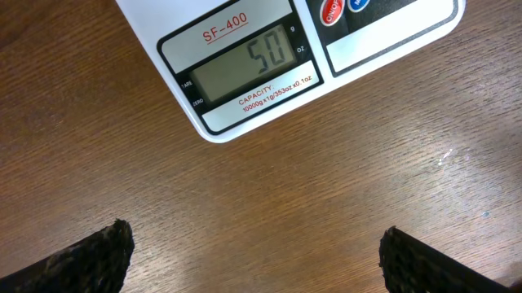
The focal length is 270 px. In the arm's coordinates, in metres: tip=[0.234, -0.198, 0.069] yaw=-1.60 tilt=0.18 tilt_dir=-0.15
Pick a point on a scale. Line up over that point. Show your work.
Scale: pixel (250, 56)
Going straight down, the gripper lands at: (258, 165)
Offset right in the picture ≈ -0.005 m
Offset up in the picture ≈ 0.066 m
Picture right, in the arm's axes = (cos(yaw), sin(yaw)) = (cos(-1.60), sin(-1.60)) = (-0.029, -1.000)
Picture up, in the arm's axes = (-sin(yaw), cos(yaw)) = (1.000, -0.029)
Move = offset right × picture right + offset up × picture up = -0.005 × (-0.029, -1.000) + 0.066 × (1.000, -0.029) = (0.066, 0.003) m
New position = tip + move = (0.234, -0.198) + (0.066, 0.003) = (0.300, -0.195) m
Distance to move = √(0.066² + 0.003²) = 0.066 m
Lined up to begin with (within 0.02 m)? 0.066 ≥ 0.02, so no
